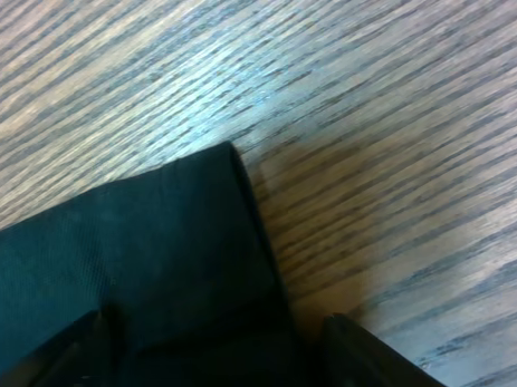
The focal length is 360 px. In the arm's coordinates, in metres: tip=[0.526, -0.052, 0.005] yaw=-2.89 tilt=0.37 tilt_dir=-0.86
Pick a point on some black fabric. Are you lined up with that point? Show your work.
Black fabric: at (151, 247)
Where the gripper would land: (212, 332)
Gap right in the image ≈ -0.017 m
Gap up in the image ≈ 0.021 m
Image right, in the arm's axes = (cos(yaw), sin(yaw)) = (cos(-2.89), sin(-2.89)) = (-0.969, -0.249)
Image up, in the arm's axes = (-sin(yaw), cos(yaw)) = (0.249, -0.969)
Move = gap right × image right + gap up × image up = -0.017 × (-0.969, -0.249) + 0.021 × (0.249, -0.969) = (0.022, -0.016) m
Goal = tip + move = (0.526, -0.052) + (0.022, -0.016) = (0.548, -0.068) m
Length of the move = √(0.022² + (-0.016)²) = 0.027 m
Lined up (within 0.02 m)? 0.027 ≥ 0.02, so no
